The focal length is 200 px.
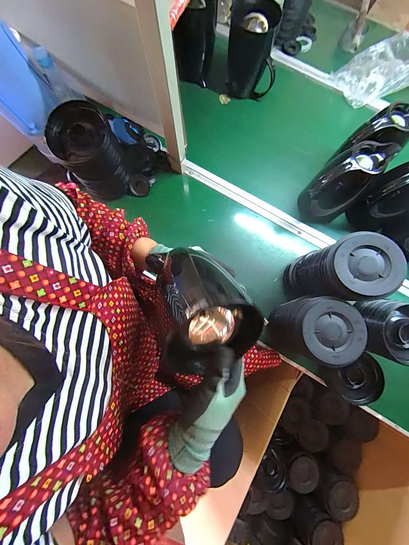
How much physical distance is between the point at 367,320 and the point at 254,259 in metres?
0.298

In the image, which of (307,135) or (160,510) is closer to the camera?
(160,510)

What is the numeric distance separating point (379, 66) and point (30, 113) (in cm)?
99.8

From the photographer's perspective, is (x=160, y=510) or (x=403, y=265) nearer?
(x=160, y=510)

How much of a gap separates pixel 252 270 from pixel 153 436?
448 millimetres

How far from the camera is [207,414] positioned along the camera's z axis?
0.246m

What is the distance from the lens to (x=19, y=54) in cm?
41.4

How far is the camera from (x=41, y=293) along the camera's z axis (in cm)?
20.3

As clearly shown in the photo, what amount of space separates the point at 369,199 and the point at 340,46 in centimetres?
70.3

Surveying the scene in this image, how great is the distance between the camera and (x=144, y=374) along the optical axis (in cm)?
40.1

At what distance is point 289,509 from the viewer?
0.721 meters

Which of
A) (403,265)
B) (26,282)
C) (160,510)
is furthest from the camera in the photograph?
(403,265)

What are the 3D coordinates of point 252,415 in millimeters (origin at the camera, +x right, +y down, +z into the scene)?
(140, 414, 581)

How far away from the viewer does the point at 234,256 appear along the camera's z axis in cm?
60.1

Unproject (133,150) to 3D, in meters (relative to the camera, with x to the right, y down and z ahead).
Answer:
(-0.215, -0.372, 0.611)

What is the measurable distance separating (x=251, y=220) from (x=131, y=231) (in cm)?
37.0

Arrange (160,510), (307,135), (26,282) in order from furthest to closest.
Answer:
(307,135)
(160,510)
(26,282)

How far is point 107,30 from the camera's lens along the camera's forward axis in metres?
0.381

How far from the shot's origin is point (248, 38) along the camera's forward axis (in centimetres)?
55.4

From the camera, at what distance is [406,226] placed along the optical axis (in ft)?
1.734

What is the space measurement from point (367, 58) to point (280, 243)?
2.492ft

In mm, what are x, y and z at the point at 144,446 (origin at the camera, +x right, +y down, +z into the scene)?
(-76, 222, 255)

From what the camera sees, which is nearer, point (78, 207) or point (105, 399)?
point (105, 399)
